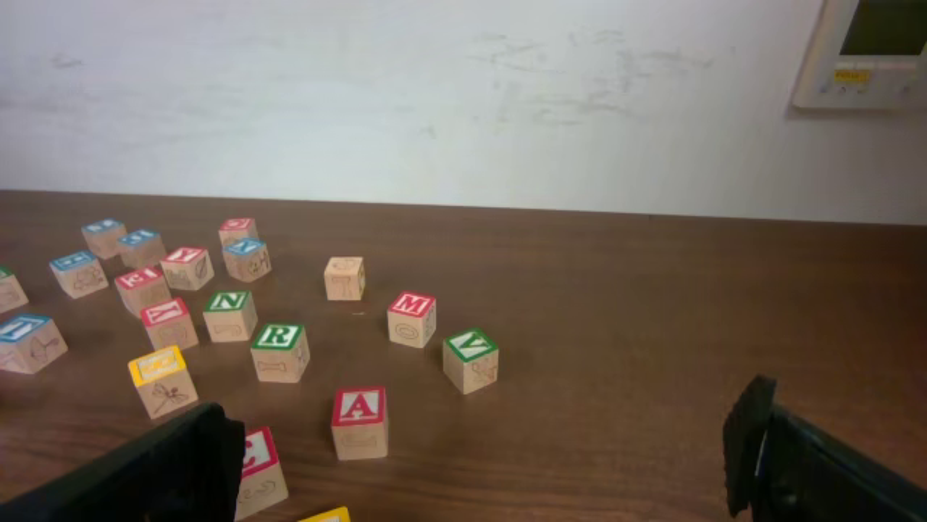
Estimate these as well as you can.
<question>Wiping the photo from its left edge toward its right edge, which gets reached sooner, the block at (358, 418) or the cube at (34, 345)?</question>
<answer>The cube.</answer>
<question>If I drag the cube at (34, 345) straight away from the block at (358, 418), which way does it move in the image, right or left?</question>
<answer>Left.</answer>
